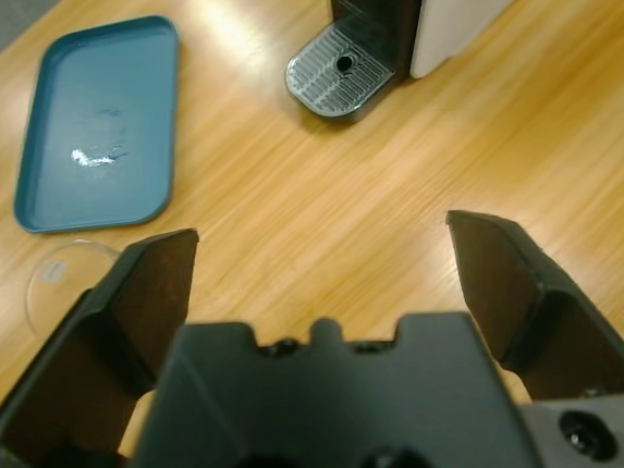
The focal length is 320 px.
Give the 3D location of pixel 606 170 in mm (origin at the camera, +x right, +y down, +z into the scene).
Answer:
(250, -54, 265)

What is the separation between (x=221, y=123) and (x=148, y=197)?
103mm

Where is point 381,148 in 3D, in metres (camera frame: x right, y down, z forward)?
(0.065, -0.079, 0.303)

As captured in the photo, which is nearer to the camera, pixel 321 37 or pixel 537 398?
pixel 537 398

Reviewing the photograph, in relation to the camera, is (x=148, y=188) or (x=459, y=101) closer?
(x=459, y=101)

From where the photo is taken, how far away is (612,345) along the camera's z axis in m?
0.057

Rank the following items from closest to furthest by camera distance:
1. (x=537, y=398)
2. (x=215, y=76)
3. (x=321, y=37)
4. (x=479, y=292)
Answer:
1. (x=537, y=398)
2. (x=479, y=292)
3. (x=321, y=37)
4. (x=215, y=76)

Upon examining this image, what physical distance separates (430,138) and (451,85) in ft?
0.193

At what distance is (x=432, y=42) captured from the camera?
0.893 ft

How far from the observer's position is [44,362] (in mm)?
61

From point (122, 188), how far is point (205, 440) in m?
0.348

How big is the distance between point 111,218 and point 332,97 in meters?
0.243

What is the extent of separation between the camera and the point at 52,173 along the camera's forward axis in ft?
1.156

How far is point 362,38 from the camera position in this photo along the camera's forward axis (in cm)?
29.6

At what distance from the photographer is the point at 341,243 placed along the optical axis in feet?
0.936

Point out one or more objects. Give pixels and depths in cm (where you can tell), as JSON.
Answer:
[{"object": "coffee machine", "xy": [426, 19], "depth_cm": 24.3}, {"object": "clear glass", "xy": [59, 280]}]

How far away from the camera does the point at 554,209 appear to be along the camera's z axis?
0.866 ft

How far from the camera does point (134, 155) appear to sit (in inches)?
13.45
